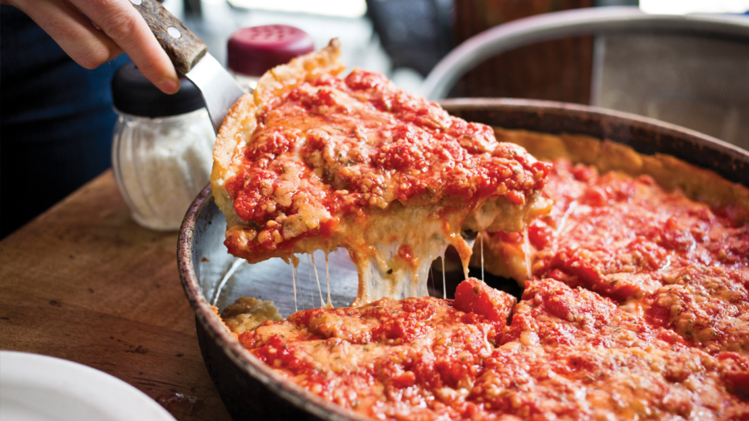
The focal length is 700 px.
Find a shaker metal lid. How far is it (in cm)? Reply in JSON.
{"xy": [151, 96], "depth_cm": 40.0}
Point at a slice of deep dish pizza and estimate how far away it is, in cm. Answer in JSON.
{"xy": [364, 175], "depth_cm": 34.4}
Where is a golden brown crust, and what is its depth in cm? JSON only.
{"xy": [249, 117], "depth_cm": 37.3}
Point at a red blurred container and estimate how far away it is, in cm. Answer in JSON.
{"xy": [264, 50], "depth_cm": 46.0}
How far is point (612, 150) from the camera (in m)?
0.469
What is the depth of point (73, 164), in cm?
54.8
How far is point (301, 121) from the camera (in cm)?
37.3
